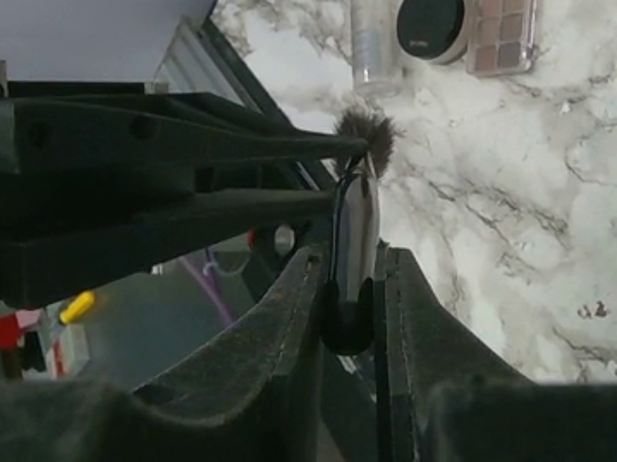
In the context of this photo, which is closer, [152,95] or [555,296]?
[152,95]

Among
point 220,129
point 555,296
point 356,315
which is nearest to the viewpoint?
point 356,315

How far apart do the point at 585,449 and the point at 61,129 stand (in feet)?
0.670

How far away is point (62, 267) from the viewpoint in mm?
217

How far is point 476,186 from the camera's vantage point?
48.1 cm

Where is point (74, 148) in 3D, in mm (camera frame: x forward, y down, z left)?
(215, -26, 71)

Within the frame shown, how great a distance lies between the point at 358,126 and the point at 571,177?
0.713 feet

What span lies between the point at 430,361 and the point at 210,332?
669mm

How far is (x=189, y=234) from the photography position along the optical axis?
0.240 meters

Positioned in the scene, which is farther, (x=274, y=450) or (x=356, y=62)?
(x=356, y=62)

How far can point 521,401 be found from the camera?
33mm

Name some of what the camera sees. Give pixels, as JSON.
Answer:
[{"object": "clear bottle", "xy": [372, 31]}]

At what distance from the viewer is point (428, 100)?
0.523m

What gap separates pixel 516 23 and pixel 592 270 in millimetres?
182

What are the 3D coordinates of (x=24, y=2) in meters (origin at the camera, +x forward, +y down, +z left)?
(0.768, -0.255, 0.314)

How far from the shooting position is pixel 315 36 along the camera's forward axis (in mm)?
648

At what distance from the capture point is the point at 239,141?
0.237 m

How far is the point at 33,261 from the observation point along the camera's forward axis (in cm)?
21.0
